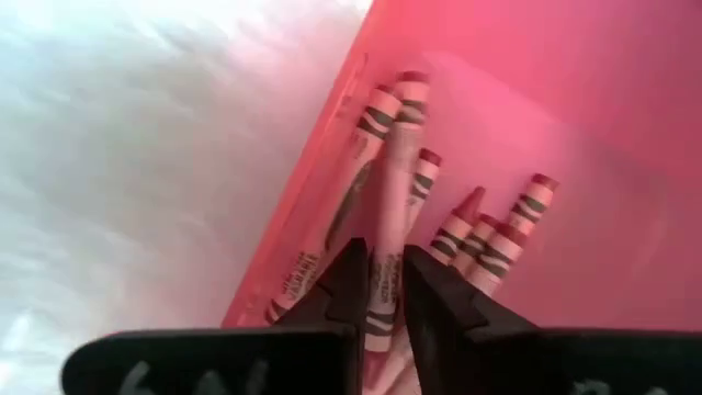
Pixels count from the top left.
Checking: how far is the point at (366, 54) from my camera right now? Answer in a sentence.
In camera coordinates, the point at (366, 54) has a depth of 10.1 centimeters.
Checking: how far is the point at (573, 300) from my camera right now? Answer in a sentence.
In camera coordinates, the point at (573, 300) has a depth of 13.0 centimeters.
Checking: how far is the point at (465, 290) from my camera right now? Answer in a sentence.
In camera coordinates, the point at (465, 290) has a depth of 7.3 centimeters.
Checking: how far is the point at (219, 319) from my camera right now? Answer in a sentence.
In camera coordinates, the point at (219, 319) has a depth of 10.8 centimeters.
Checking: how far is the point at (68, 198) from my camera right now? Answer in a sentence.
In camera coordinates, the point at (68, 198) has a depth of 8.1 centimeters.
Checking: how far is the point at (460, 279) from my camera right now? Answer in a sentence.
In camera coordinates, the point at (460, 279) has a depth of 7.9 centimeters.
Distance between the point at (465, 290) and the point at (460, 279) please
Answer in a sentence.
Measured point to point, the point at (465, 290) and the point at (460, 279) are 0.6 centimeters apart.
